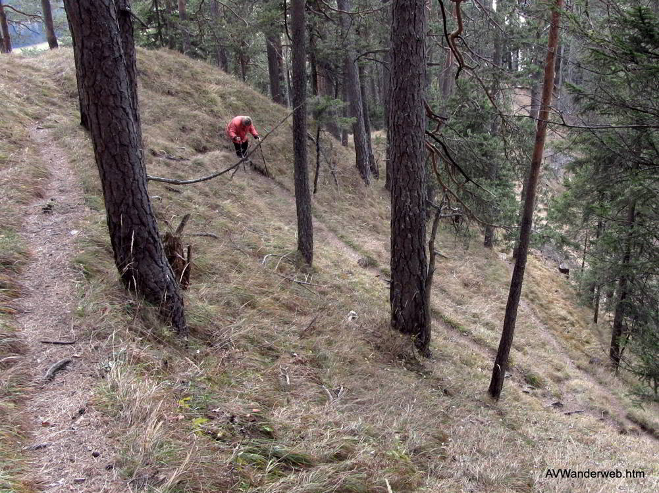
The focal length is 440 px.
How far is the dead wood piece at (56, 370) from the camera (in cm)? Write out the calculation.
Endpoints: (43, 380), (69, 358)
Physical size: about 27.6 cm
Size in pixels = sqrt((69 - 43)^2 + (380 - 358)^2) = 34 px
Depth = focal length * physical size / size in pixels = 440 * 27.6 / 34 = 357.2 cm
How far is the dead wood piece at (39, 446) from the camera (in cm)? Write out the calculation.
Endpoints: (26, 449), (49, 443)
Physical size: about 15.5 cm
Size in pixels = sqrt((49 - 26)^2 + (449 - 443)^2) = 24 px
Depth = focal length * physical size / size in pixels = 440 * 15.5 / 24 = 284.2 cm
